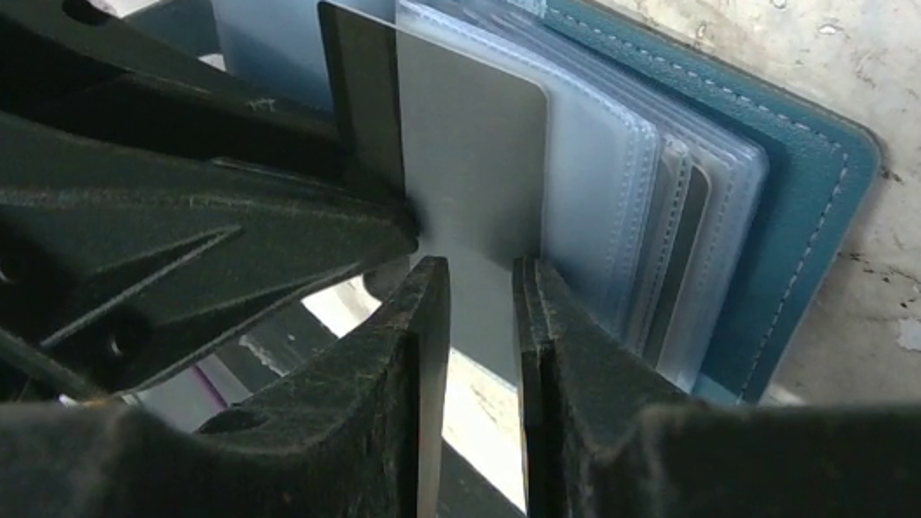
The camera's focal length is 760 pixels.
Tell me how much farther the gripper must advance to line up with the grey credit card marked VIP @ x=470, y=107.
1.8 centimeters

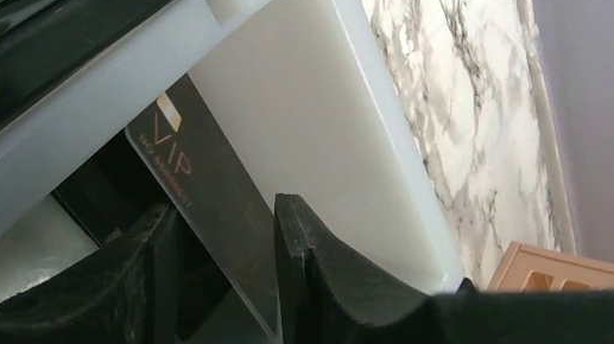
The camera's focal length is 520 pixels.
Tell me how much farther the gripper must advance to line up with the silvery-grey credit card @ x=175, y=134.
2.5 centimeters

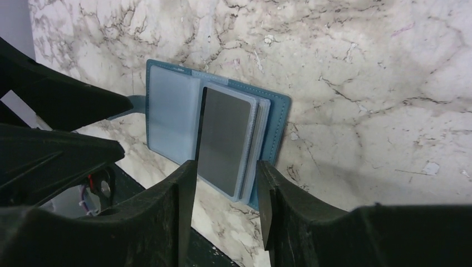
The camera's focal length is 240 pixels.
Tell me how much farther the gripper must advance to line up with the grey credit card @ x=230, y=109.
5.9 centimeters

